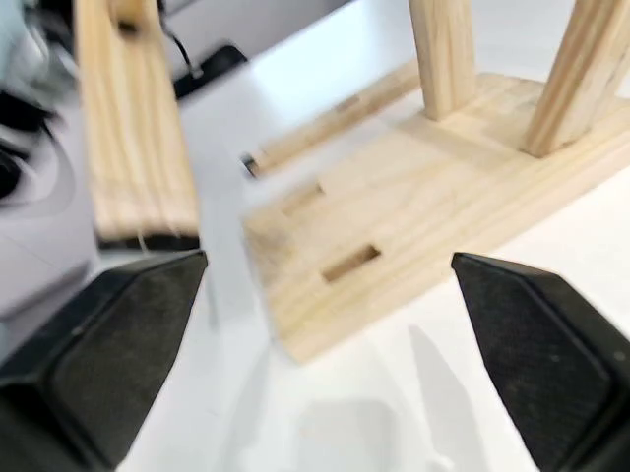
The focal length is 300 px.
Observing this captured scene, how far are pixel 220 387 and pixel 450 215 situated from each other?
16.8 centimetres

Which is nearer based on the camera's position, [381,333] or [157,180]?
[157,180]

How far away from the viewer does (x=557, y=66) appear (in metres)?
0.139

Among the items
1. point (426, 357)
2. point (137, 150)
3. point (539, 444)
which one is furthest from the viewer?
point (426, 357)

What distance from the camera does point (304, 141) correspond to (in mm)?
326

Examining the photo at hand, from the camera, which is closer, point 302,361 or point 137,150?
point 137,150

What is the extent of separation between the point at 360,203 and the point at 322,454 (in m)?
0.148

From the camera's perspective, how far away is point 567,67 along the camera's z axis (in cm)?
13.3

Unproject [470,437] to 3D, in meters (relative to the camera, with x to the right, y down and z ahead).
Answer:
(0.060, 0.074, 0.119)

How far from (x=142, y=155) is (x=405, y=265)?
128mm

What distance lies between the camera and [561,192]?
0.512 feet

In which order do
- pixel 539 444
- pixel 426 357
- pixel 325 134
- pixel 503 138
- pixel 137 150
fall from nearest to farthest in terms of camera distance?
1. pixel 539 444
2. pixel 137 150
3. pixel 426 357
4. pixel 503 138
5. pixel 325 134

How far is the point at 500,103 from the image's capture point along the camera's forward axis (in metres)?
0.218

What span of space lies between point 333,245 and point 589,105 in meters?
0.149

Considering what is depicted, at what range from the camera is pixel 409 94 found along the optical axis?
32.5 cm

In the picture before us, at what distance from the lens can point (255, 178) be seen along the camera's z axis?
35.4cm

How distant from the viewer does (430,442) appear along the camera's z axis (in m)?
0.123

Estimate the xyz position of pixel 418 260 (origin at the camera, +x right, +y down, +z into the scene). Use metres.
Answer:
(0.052, 0.005, 0.157)

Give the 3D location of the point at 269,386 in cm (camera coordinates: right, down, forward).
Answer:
(-2.8, 7.7, 16.8)

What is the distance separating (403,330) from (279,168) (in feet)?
0.804

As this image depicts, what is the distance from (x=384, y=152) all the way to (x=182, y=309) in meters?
0.202

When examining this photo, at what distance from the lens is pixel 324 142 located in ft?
1.080
